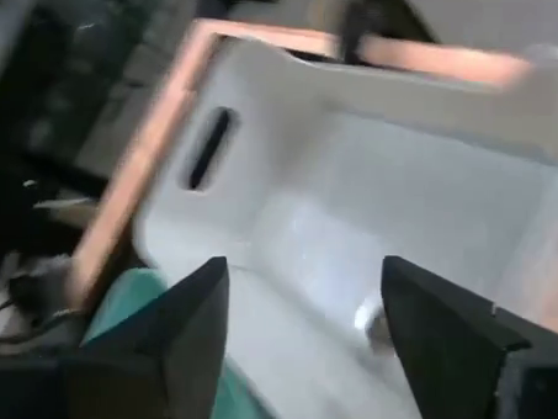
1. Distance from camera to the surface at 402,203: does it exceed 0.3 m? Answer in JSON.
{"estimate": false}
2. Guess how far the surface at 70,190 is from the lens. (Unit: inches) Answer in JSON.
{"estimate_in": 46.9}
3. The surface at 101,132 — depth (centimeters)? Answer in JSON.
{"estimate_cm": 292.5}
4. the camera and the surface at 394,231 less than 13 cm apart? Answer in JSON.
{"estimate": false}
